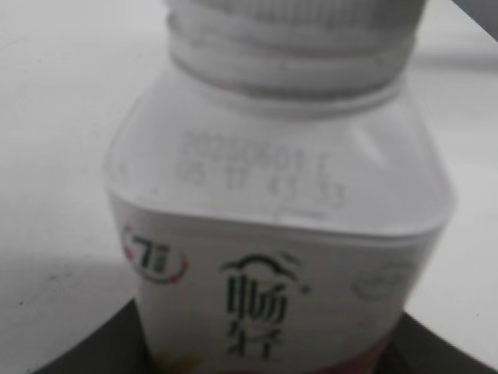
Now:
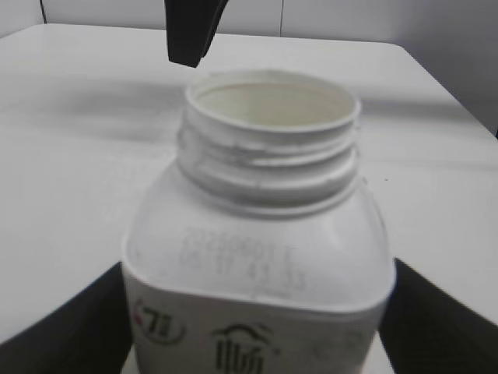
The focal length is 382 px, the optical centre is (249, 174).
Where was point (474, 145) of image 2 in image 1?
out of view
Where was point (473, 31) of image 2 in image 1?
out of view
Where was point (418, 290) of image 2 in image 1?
on the gripper
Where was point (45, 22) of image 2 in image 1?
out of view
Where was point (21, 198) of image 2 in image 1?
[27, 125]
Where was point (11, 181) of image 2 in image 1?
[16, 108]
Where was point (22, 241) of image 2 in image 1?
[28, 166]
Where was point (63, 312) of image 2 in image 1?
on the gripper
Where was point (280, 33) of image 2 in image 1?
out of view
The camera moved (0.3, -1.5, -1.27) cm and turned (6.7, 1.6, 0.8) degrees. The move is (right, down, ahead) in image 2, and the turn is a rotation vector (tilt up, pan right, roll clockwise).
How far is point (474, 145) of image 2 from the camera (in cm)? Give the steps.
In image 1: out of view, so can't triangulate
Depth ≈ 32.3 cm
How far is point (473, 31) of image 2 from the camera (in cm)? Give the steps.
In image 1: out of view, so can't triangulate
Depth ≈ 60.6 cm
